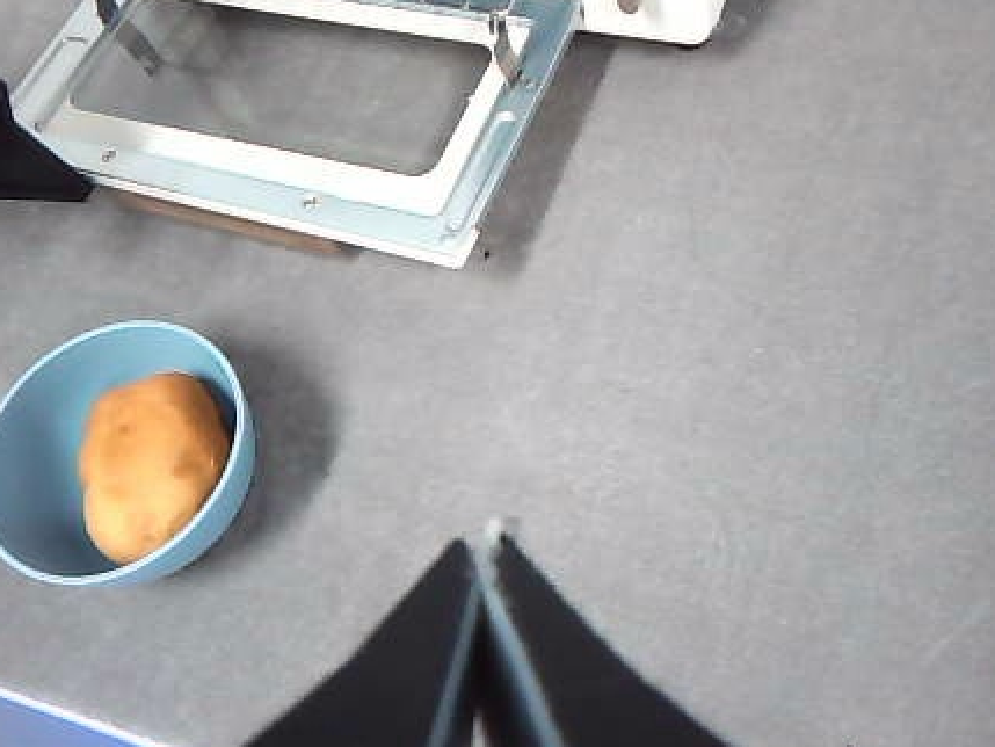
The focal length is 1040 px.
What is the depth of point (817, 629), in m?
0.408
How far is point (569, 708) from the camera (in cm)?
8.8
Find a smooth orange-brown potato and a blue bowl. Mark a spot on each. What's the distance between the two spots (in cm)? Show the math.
Smooth orange-brown potato: at (154, 451), depth ~ 43.8 cm
Blue bowl: at (31, 502), depth ~ 46.6 cm
Difference in the image plane ~ 6.8 cm
Depth difference = 46.6 - 43.8 = 2.8 cm
Straight-line distance = sqrt(difference in the image plane**2 + depth difference**2) = sqrt(6.8**2 + 2.8**2) = 7.4 cm
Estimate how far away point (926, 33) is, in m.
0.528
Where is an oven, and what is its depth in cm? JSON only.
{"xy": [314, 40], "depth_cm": 61.6}
